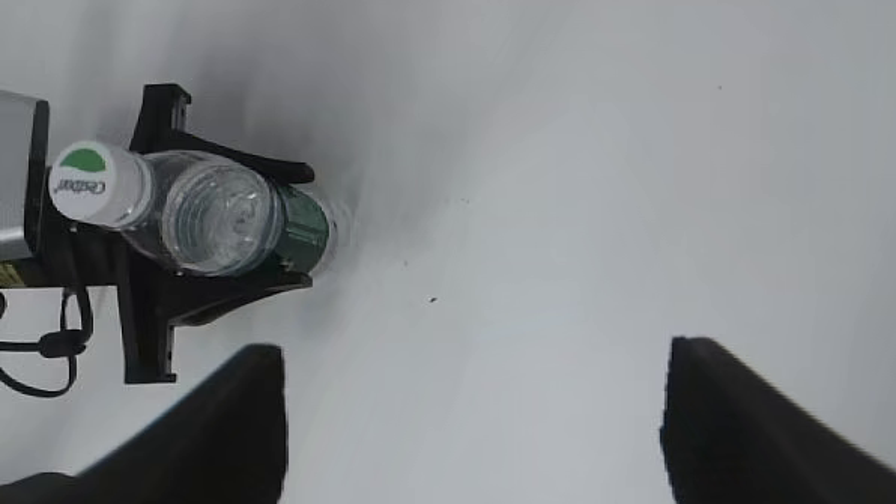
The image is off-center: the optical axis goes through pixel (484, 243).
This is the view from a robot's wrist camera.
1. Locate the bottle relative to the gripper fingertips. Express the answer as x, y, z in centimeters on the camera axes x right, y down, z forward.
(-12.7, -4.0, 20.4)
